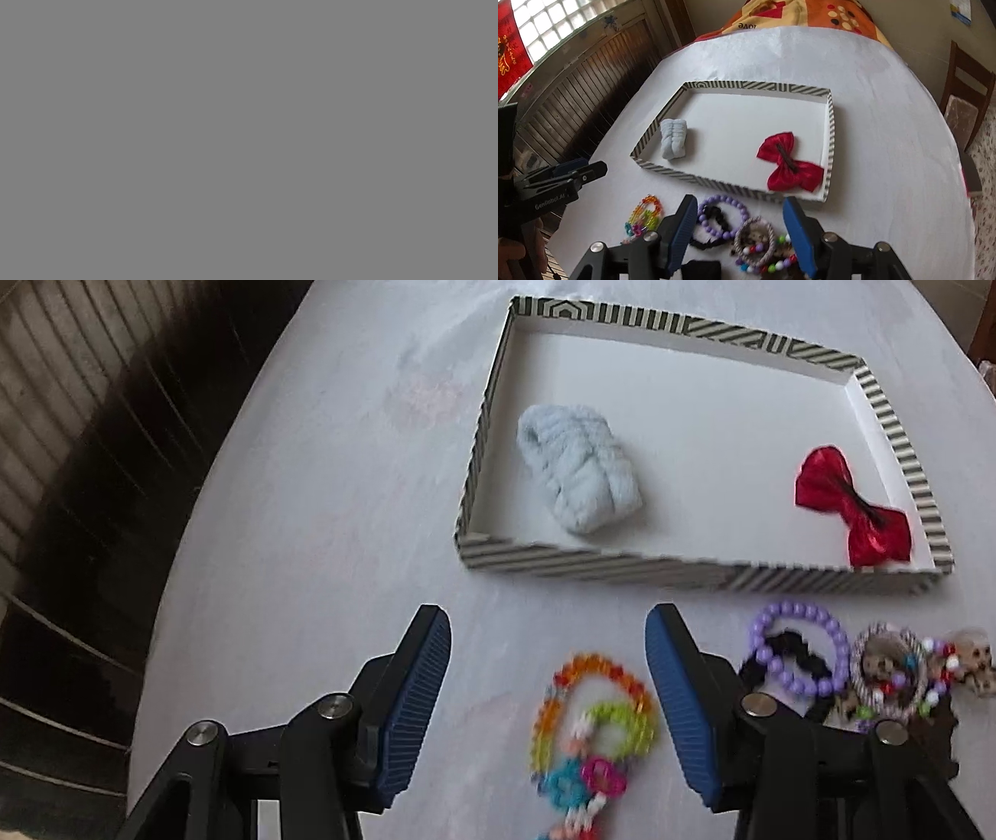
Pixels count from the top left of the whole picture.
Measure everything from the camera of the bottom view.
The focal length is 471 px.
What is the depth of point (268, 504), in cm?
27.2
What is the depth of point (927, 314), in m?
0.47
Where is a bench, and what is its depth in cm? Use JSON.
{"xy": [305, 594], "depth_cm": 24.0}
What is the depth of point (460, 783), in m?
0.19
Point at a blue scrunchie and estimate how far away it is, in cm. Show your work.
Pixel: (580, 479)
Edge pixels: (549, 404), (609, 525)
Span in pixels = sqrt((609 - 549)**2 + (525 - 404)**2) = 135 px
Real span ~ 7.9 cm
Distance = focal length * real span / span in pixels = 471 * 7.9 / 135 = 27.6 cm
